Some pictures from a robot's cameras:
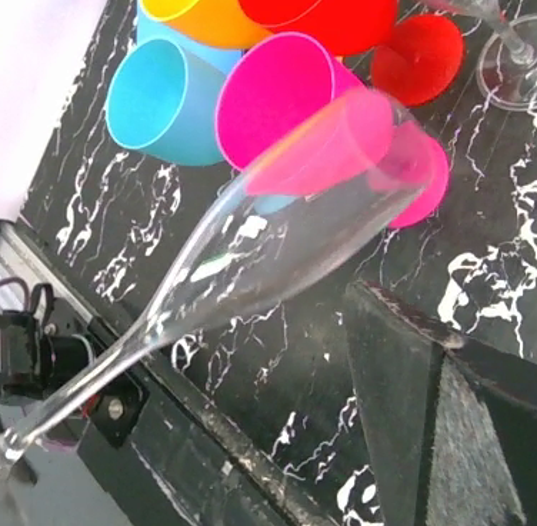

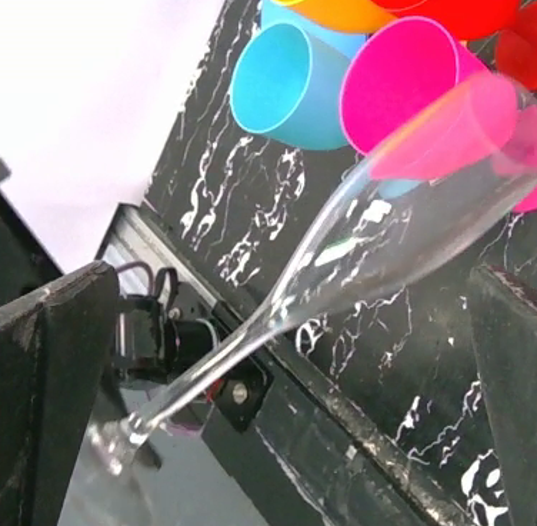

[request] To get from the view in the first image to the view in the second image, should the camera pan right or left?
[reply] left
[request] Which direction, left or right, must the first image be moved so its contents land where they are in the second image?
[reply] right
